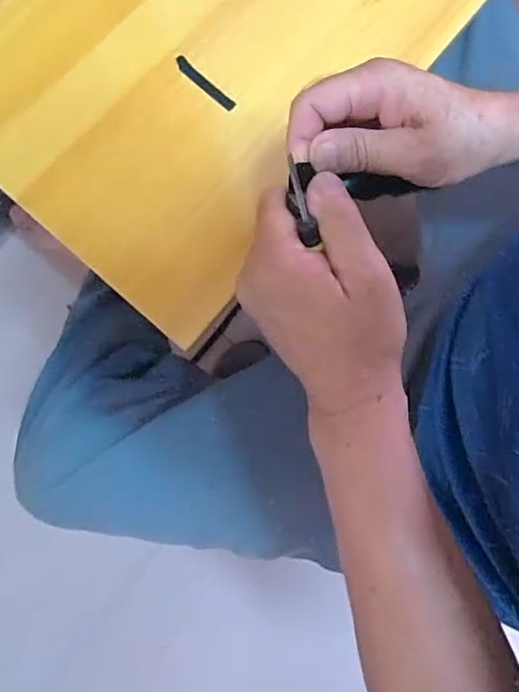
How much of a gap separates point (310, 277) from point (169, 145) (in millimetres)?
202

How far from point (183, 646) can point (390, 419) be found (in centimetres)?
95.3

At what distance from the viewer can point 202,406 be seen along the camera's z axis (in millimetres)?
511

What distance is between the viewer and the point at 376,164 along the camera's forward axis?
0.27m

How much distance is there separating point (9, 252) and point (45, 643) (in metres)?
0.62

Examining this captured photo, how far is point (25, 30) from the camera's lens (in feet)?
1.34

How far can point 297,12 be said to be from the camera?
0.39 metres

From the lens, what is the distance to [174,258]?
0.40 metres

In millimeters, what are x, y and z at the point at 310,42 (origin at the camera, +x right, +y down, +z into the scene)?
(41, -249, 393)

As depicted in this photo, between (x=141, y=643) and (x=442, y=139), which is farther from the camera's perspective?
(x=141, y=643)

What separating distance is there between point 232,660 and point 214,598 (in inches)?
3.81

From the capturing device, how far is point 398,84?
252mm

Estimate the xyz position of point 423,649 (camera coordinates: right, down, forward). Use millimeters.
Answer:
(75, 124, 274)

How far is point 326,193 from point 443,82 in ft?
0.29

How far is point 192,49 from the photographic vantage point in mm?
396

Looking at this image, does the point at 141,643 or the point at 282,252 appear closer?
the point at 282,252

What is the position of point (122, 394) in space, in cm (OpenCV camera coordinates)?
(-11.8, 2.8, 54.3)

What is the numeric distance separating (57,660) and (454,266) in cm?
92.9

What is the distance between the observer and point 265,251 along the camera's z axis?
0.877ft

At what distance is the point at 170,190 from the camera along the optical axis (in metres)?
0.40
